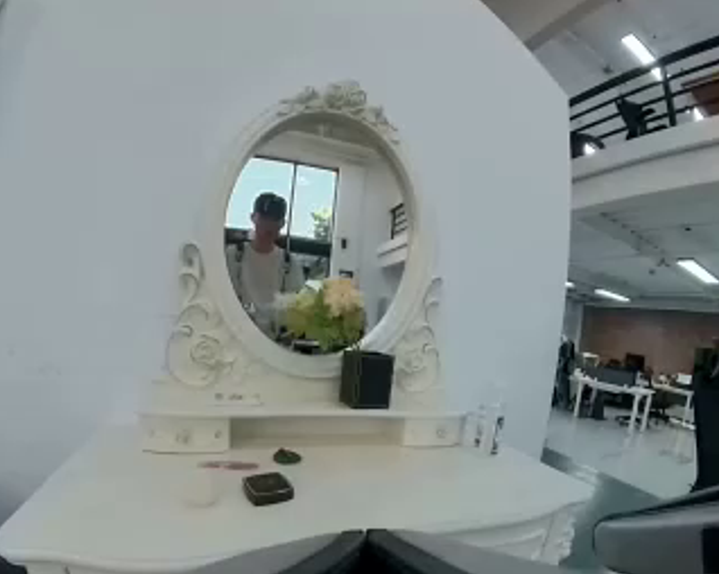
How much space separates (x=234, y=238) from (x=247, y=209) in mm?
74

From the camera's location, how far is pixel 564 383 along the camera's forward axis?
4519 mm

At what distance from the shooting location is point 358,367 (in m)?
0.689

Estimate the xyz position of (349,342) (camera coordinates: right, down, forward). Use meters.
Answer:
(-0.022, 0.121, 0.745)

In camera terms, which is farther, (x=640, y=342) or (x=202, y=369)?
(x=640, y=342)

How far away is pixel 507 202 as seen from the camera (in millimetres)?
1044

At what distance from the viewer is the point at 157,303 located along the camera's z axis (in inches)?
26.21

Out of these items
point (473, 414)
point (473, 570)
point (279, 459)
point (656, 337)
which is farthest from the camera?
point (656, 337)

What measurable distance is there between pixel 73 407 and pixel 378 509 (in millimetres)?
683

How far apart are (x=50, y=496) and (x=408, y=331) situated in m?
0.790

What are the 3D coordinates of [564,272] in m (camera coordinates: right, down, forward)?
(0.742, -0.079, 1.168)

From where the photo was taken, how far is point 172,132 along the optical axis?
0.695 meters

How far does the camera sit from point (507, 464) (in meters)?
0.641

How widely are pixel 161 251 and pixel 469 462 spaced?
79.6cm

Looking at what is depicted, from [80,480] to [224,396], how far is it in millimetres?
317

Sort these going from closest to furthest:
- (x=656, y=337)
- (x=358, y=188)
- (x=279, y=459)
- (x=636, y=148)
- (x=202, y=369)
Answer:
1. (x=279, y=459)
2. (x=202, y=369)
3. (x=358, y=188)
4. (x=636, y=148)
5. (x=656, y=337)

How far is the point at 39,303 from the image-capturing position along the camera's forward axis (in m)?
0.580

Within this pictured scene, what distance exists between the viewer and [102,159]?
64.3cm

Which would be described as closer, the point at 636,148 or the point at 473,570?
the point at 473,570

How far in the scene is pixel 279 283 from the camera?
0.776 m

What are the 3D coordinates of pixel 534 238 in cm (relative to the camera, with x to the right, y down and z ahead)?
(57.7, -17.9, 109.4)

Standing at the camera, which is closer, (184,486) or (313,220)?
(184,486)

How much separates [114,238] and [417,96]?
0.833 metres
